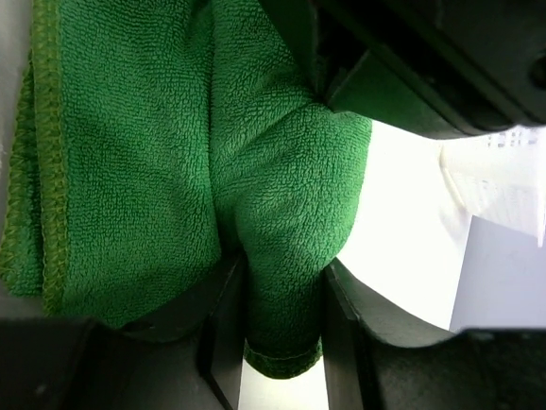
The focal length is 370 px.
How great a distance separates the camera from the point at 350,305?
0.286 ft

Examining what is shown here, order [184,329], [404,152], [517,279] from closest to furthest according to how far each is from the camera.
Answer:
[184,329]
[404,152]
[517,279]

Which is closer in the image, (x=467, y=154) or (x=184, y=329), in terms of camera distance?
(x=184, y=329)

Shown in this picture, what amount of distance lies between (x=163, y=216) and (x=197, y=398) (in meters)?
0.07

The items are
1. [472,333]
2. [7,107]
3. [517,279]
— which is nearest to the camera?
[472,333]

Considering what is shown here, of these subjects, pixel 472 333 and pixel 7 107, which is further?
pixel 7 107

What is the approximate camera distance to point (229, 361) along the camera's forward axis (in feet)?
0.32

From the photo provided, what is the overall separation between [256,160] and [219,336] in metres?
0.05

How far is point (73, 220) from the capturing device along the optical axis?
105 millimetres

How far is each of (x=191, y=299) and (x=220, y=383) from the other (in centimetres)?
2.1

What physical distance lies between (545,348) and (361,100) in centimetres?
6.1

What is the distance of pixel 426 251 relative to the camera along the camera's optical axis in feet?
1.37

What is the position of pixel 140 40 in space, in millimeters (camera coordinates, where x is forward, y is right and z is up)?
(115, -41, 50)

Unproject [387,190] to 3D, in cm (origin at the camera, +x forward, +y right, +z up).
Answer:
(30.4, 9.5, 1.2)

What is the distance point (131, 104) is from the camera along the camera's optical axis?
116 mm

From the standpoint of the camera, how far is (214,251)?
134mm

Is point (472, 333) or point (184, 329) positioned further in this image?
point (184, 329)

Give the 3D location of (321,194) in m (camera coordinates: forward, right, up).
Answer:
(0.113, 0.015, 0.003)

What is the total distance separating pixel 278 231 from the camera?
114 millimetres

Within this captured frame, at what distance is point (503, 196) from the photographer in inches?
16.35

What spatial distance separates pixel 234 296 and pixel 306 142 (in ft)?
0.16

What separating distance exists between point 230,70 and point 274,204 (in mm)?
43

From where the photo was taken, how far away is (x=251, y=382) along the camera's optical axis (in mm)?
183
